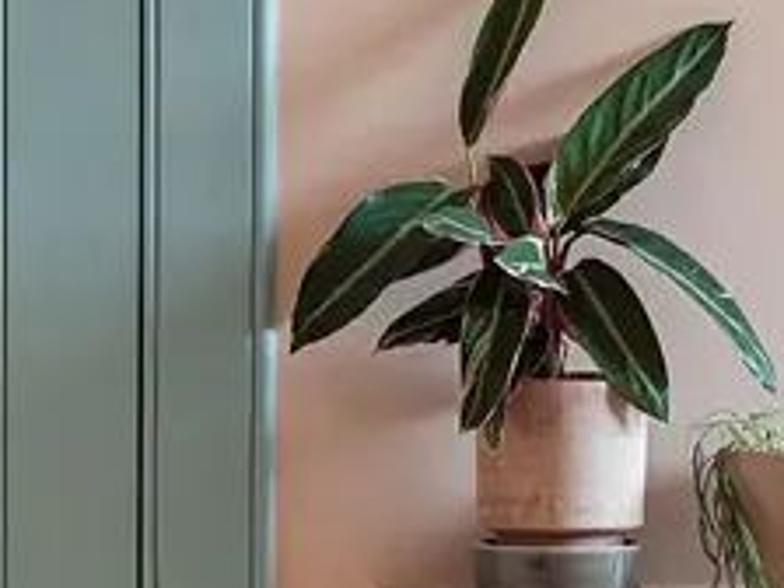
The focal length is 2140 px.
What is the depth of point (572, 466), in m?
1.597
